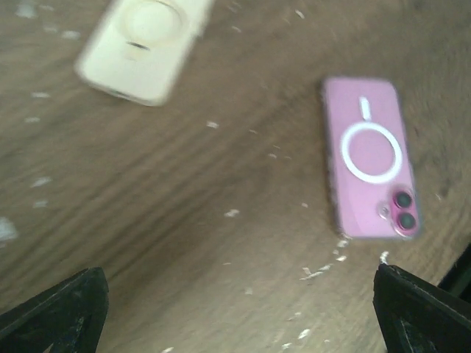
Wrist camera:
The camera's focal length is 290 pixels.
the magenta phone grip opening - 73 mm
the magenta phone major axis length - 147 mm
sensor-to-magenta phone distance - 238 mm
